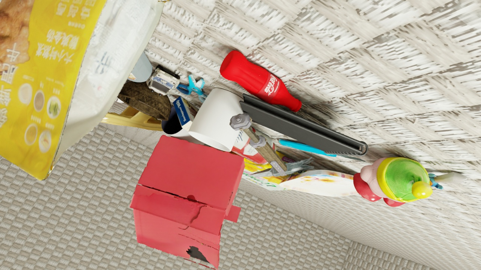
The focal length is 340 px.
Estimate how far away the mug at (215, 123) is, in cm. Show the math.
Endpoints: (231, 92), (208, 145)
Physical size: about 10.4 cm
Apparent size = sqrt((231 - 208)^2 + (145 - 92)^2) = 58 px
Depth = focal length * physical size / apparent size = 340 * 10.4 / 58 = 61.0 cm
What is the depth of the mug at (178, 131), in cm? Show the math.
Endpoints: (171, 106), (202, 144)
Physical size: about 12.2 cm
Apparent size = sqrt((202 - 171)^2 + (144 - 106)^2) = 49 px
Depth = focal length * physical size / apparent size = 340 * 12.2 / 49 = 84.7 cm
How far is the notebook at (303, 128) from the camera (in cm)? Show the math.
Endpoints: (239, 102), (365, 153)
Physical size: about 20.9 cm
Apparent size = sqrt((365 - 239)^2 + (153 - 102)^2) = 136 px
Depth = focal length * physical size / apparent size = 340 * 20.9 / 136 = 52.2 cm
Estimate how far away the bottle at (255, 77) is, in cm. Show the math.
Endpoints: (224, 58), (300, 109)
Physical size: about 11.7 cm
Apparent size = sqrt((300 - 224)^2 + (109 - 58)^2) = 92 px
Depth = focal length * physical size / apparent size = 340 * 11.7 / 92 = 43.2 cm
